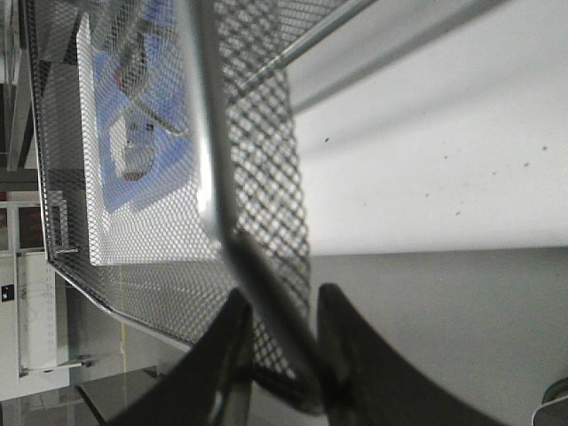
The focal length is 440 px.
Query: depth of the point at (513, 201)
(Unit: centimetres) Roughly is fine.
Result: 15
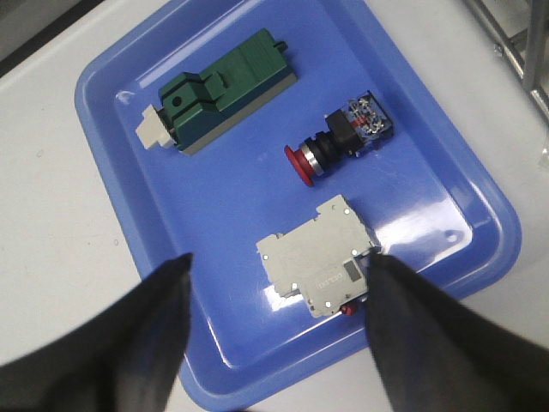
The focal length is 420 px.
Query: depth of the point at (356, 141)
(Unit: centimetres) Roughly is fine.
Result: 30
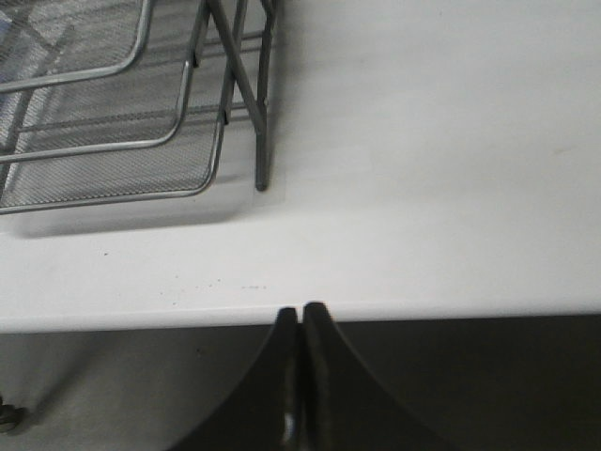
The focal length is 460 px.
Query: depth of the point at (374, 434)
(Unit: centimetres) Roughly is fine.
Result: 6
